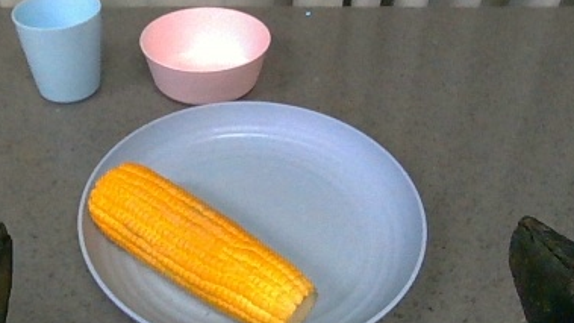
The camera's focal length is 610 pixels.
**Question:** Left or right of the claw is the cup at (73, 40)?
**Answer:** The cup at (73, 40)? left.

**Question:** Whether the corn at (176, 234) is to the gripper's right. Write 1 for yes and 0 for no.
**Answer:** 0

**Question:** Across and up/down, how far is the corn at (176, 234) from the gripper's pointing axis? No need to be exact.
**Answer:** It's 1 inch to the left and 7 inches down in the gripper's frame.

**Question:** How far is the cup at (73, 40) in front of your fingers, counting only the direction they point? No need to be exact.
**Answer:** 16 inches from the fingertips.

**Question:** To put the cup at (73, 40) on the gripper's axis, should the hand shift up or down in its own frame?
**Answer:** For pointing at the cup at (73, 40), the required vertical shift in the end effector's frame is down.

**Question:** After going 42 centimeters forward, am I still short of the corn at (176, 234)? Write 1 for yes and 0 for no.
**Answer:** 0

